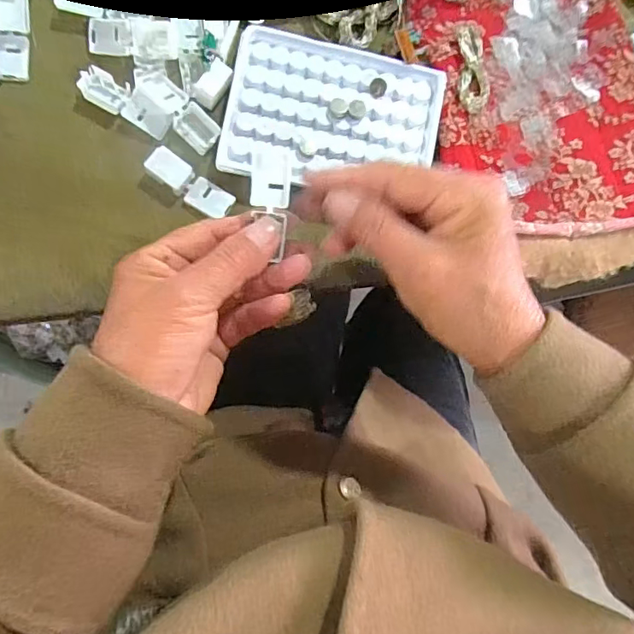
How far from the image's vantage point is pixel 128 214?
0.30 m

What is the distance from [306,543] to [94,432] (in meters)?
0.10

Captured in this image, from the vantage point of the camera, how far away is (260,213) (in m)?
0.26

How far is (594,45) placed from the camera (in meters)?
0.35

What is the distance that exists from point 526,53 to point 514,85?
2.5 centimetres

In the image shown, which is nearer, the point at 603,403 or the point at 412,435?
the point at 603,403

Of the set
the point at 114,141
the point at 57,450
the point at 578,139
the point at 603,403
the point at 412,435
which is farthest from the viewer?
the point at 412,435

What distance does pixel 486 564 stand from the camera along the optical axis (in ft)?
0.82

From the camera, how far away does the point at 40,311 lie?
29.0 centimetres

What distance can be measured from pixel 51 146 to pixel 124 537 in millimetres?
221

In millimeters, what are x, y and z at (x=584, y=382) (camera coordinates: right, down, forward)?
(124, 30, 236)

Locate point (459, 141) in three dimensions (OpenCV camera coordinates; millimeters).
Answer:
(91, -113, 327)

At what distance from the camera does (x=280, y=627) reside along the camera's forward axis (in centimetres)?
18.7

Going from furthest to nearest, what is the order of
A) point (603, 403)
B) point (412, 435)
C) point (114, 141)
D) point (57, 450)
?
1. point (412, 435)
2. point (114, 141)
3. point (603, 403)
4. point (57, 450)

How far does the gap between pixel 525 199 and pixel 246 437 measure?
24.7cm

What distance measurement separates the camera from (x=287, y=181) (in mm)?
252

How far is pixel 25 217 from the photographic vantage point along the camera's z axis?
0.29 m

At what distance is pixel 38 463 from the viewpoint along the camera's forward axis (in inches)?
8.11

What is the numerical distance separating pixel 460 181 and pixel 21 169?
0.24 metres

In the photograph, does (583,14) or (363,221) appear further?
(583,14)

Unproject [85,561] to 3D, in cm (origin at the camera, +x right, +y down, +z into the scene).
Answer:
(-9.5, 10.1, 20.9)

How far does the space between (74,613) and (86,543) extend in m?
0.03
